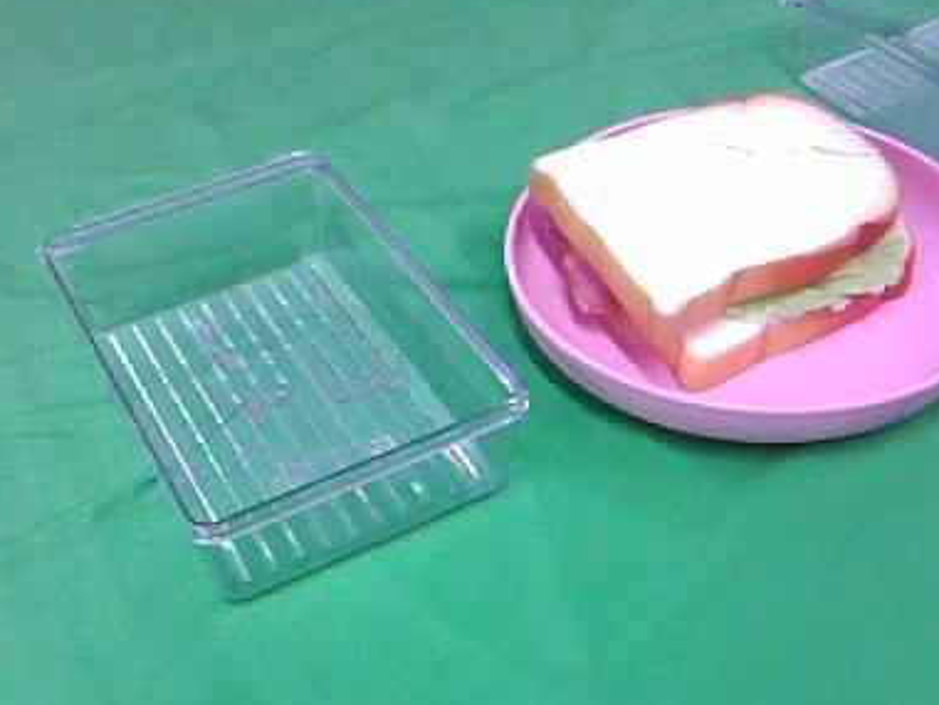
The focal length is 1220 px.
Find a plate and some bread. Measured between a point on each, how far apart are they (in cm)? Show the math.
Plate: pixel (880, 369), depth ~ 50.3 cm
Bread: pixel (715, 209), depth ~ 50.6 cm
Difference in the image plane ~ 9.5 cm
Depth difference = 50.6 - 50.3 = 0.3 cm
Straight-line distance = sqrt(difference in the image plane**2 + depth difference**2) = sqrt(9.5**2 + 0.3**2) = 9.5 cm
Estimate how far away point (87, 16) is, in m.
0.741
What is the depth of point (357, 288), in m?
0.558
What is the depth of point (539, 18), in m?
0.712
